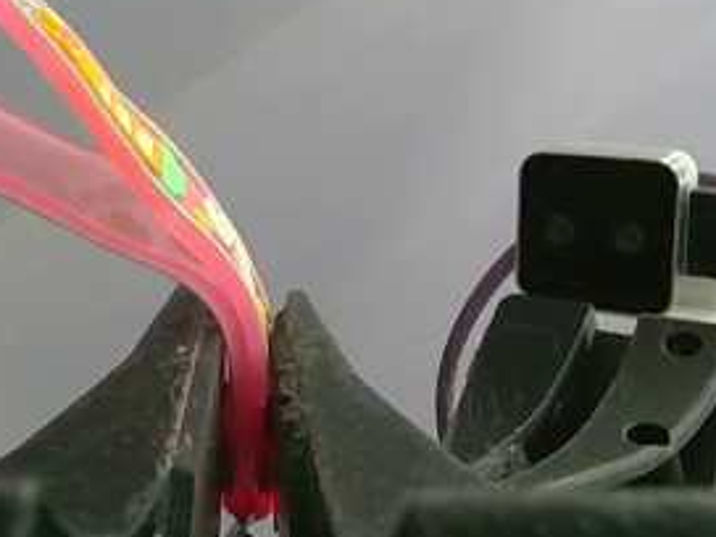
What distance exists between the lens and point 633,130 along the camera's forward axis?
81.4cm

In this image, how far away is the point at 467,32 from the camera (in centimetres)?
86.7

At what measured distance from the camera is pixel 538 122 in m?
0.832

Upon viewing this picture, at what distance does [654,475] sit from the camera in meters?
0.204

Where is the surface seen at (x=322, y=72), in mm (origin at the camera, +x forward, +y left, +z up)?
(885, 31, 170)

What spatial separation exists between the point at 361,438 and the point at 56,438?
0.088 ft

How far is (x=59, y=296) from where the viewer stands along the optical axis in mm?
877

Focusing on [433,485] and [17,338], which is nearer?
[433,485]

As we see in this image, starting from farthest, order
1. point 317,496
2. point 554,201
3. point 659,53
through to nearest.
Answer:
point 659,53 → point 554,201 → point 317,496

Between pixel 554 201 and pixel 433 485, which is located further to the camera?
pixel 554 201

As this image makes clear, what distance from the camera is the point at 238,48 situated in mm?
898

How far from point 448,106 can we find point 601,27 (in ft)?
0.451

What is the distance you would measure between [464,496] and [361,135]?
0.835 meters

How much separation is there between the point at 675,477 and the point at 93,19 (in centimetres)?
65.3

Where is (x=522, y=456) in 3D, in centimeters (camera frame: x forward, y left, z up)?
(20.6, -3.1, -3.6)

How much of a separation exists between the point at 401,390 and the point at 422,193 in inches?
6.24

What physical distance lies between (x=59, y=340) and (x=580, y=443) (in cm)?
72.6

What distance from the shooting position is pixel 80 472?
8.3 centimetres

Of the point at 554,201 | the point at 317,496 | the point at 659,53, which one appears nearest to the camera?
the point at 317,496

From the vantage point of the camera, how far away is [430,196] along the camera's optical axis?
835 millimetres

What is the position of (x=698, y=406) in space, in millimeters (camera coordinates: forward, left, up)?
(214, -67, -27)

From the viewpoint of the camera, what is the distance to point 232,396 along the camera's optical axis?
4.63 inches

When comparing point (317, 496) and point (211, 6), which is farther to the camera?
point (211, 6)
